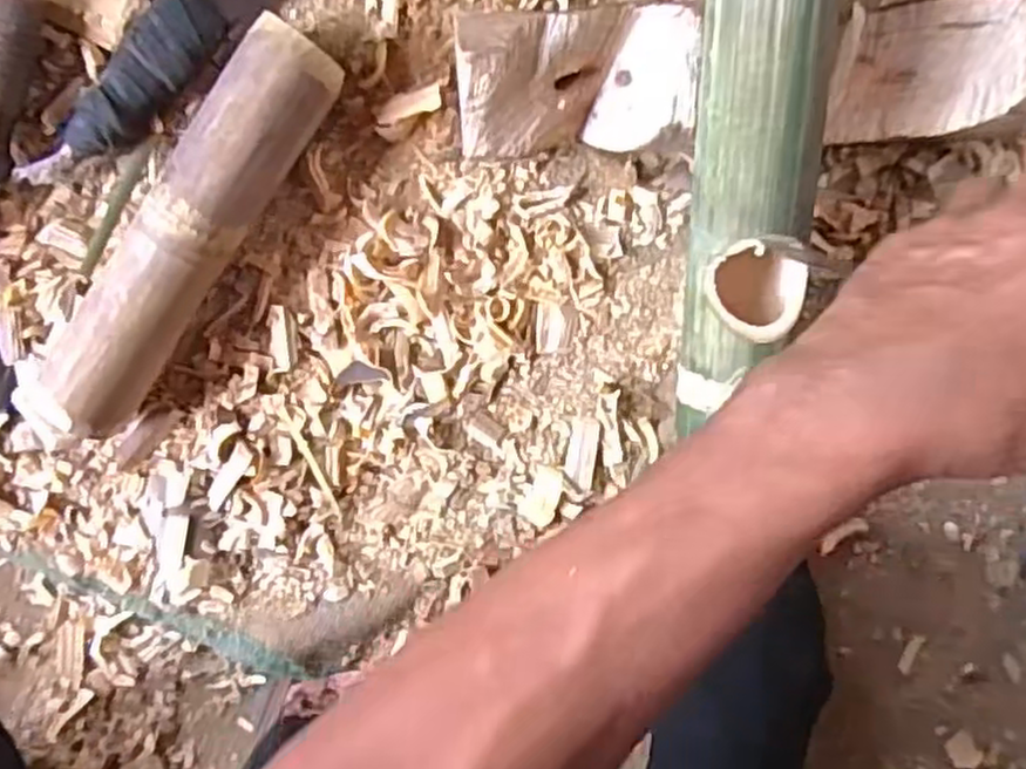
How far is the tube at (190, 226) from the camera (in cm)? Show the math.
Edge pixels: (308, 38), (59, 430)
Actual size ≈ 24.4 cm
Apparent size = √((308 - 59)² + (430 - 38)²) = 464 px
Focal length ≈ 860 px
Depth = focal length · actual size / apparent size = 860 · 24.4 / 464 = 45.2 cm
